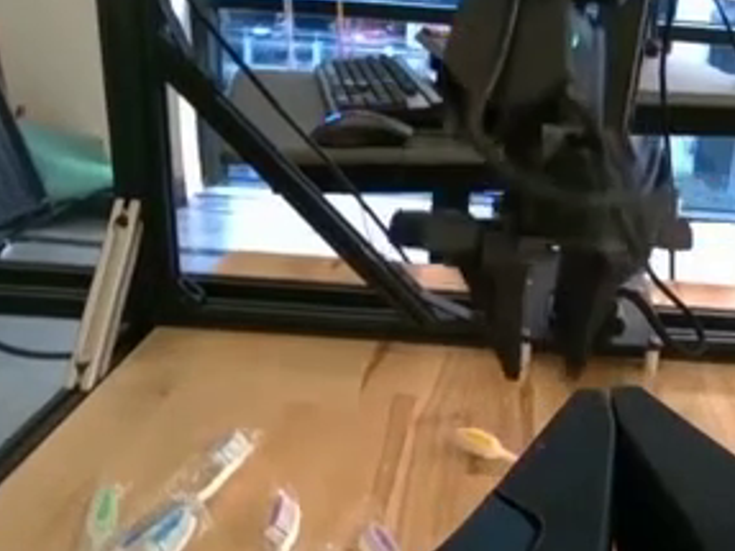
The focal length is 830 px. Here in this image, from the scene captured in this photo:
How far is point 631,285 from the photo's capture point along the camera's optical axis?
0.705m

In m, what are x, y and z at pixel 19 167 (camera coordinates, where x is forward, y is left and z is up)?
(3.399, 1.258, 0.401)

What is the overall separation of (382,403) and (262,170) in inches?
8.05

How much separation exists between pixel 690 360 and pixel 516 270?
295mm

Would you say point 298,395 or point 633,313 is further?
point 633,313

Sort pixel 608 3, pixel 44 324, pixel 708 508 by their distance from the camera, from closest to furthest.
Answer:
pixel 708 508 < pixel 608 3 < pixel 44 324

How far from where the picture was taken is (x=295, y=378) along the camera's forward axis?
2.126 ft

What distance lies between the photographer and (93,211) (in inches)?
137.72

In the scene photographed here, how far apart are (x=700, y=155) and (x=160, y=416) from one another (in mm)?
3198

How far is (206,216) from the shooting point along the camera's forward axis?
3.668m

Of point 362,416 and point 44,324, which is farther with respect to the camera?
point 44,324

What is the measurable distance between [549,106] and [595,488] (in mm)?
352

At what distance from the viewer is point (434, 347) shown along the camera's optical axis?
2.266ft

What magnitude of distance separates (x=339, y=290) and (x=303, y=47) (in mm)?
3117

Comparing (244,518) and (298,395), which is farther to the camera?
(298,395)

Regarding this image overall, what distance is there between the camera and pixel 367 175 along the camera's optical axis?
40.99 inches

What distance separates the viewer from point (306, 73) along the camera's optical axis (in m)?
1.410

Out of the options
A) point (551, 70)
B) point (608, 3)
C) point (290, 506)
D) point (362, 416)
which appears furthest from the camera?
point (362, 416)

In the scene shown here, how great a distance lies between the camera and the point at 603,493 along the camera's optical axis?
71mm

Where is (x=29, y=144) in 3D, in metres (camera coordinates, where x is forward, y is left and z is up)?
(3.562, 1.283, 0.511)

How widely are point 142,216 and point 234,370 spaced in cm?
14.6

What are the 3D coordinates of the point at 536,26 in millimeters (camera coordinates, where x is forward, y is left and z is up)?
(374, -78, 115)

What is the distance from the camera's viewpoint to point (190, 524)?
1.497ft
